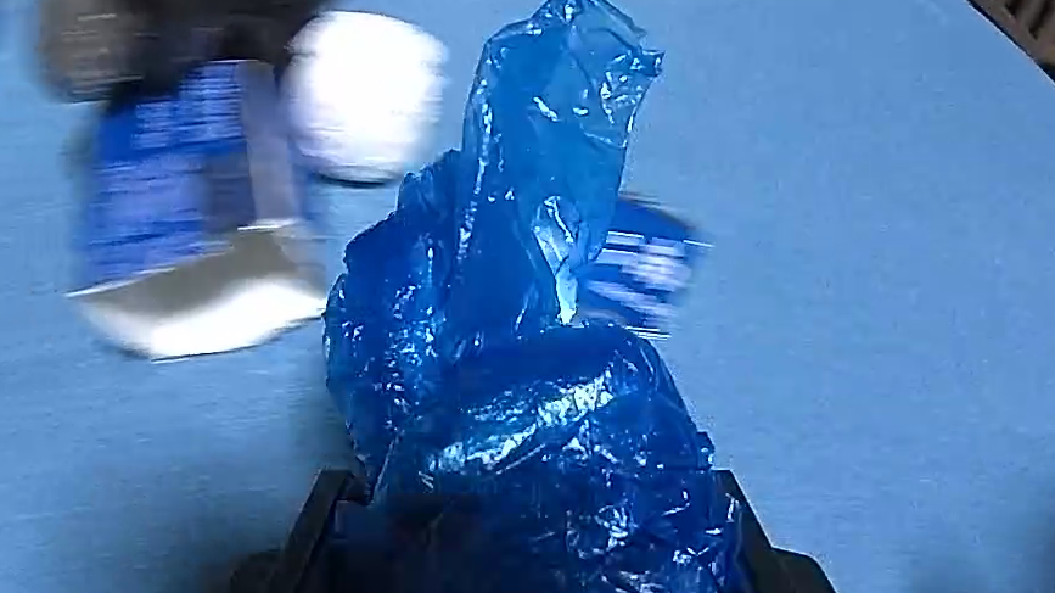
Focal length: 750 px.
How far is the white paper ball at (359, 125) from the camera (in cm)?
25.7
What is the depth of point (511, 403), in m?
0.102
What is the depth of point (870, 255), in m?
0.271
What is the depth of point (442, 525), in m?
0.095
